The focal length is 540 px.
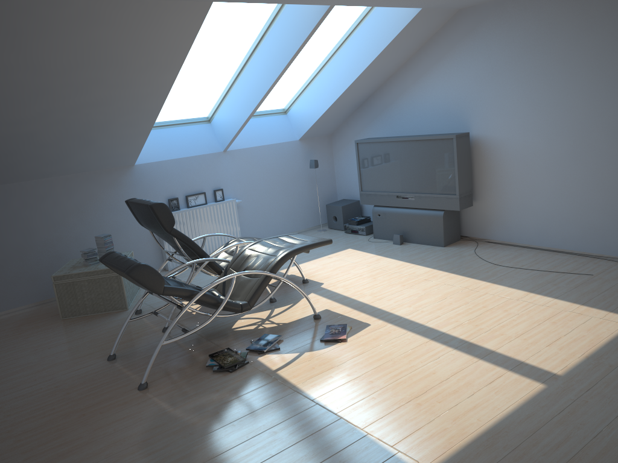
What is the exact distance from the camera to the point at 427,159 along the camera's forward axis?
22.8 feet

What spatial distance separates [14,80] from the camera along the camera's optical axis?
15.0 ft

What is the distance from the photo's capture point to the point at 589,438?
2.94 meters

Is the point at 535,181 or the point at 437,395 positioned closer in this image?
the point at 437,395

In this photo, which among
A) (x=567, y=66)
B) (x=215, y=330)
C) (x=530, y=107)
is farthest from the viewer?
(x=530, y=107)

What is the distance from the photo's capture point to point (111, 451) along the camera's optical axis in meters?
3.34

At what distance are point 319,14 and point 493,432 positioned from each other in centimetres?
432

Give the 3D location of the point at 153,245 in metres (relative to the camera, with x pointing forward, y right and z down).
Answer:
(7.35, -2.14, 0.19)

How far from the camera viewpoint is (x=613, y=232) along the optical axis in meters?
5.72

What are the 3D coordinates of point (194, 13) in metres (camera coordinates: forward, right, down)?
(4.68, -1.00, -1.91)

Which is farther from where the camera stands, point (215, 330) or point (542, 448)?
point (215, 330)

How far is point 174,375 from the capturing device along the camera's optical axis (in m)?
4.26

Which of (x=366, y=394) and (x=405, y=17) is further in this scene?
(x=405, y=17)

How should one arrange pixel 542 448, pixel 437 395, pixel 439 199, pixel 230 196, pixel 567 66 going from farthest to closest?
pixel 230 196 > pixel 439 199 > pixel 567 66 > pixel 437 395 > pixel 542 448

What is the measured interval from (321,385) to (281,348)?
778 mm

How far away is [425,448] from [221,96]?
5.75 m

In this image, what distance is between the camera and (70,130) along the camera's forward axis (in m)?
5.67

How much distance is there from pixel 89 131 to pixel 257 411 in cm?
381

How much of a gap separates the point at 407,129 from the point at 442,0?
6.91 feet

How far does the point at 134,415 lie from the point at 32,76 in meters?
3.00

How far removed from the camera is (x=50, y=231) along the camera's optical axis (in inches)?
258

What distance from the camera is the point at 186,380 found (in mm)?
4164

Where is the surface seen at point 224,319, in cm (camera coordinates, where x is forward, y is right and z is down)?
(534, -84, 88)
